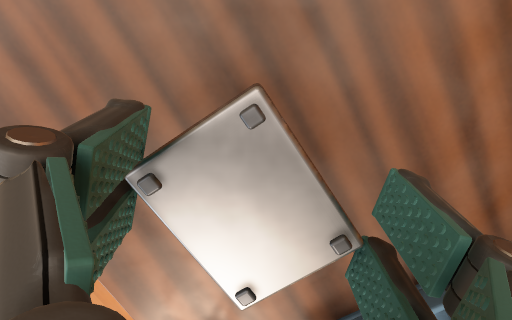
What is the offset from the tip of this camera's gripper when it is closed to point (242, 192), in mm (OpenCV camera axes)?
(-5, -6, 0)

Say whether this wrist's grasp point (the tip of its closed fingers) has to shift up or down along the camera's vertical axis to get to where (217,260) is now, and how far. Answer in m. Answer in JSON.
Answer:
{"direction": "down", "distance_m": 0.020}

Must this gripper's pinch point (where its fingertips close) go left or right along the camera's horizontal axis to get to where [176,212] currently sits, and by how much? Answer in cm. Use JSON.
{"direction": "left", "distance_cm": 2.9}

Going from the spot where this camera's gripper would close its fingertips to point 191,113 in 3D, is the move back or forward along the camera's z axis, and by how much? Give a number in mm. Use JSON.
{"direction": "forward", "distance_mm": 64}

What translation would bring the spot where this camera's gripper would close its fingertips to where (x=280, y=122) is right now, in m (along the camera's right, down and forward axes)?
(0.007, -0.030, -0.009)

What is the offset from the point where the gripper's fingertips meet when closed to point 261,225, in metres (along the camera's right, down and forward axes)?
(0.001, 0.006, 0.005)

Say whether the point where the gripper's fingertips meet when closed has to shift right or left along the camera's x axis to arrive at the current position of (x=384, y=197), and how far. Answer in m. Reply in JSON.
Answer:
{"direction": "right", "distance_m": 0.046}

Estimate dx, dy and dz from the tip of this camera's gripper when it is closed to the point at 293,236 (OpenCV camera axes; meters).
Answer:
(0.013, 0.011, 0.006)

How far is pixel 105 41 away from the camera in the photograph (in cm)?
17.9

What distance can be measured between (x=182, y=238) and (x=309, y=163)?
2.15 inches

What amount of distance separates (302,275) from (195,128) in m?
0.071

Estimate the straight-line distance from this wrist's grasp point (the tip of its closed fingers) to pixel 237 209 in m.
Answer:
0.008

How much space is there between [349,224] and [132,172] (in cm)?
8.0

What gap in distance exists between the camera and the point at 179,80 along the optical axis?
186 millimetres

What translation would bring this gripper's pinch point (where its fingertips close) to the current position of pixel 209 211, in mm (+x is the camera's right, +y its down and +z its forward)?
(-17, 1, 2)

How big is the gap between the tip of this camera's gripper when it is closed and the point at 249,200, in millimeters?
5

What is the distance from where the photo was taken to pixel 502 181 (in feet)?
0.687

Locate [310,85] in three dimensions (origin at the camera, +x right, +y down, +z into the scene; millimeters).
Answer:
(29, -39, 188)

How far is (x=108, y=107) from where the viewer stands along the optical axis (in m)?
0.111

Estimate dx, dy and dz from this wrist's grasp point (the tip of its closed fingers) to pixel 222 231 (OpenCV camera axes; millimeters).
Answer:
(-13, 8, 5)
